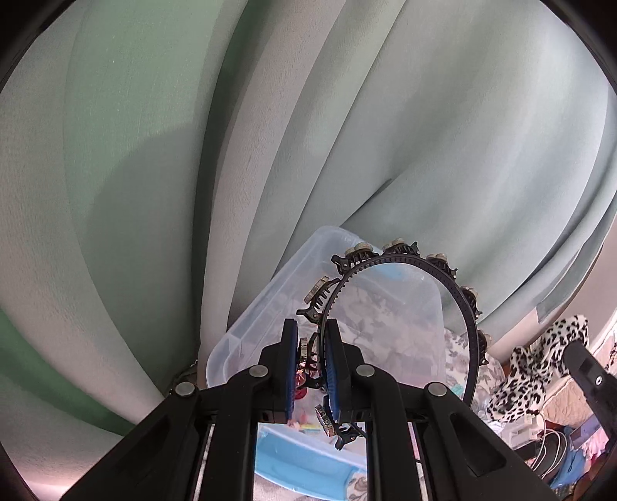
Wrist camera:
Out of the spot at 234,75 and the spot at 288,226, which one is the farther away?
The spot at 288,226
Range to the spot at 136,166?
About 0.152 meters
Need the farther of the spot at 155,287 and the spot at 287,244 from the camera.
The spot at 287,244
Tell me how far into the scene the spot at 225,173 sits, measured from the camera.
About 0.181 meters
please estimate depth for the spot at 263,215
About 0.281 meters
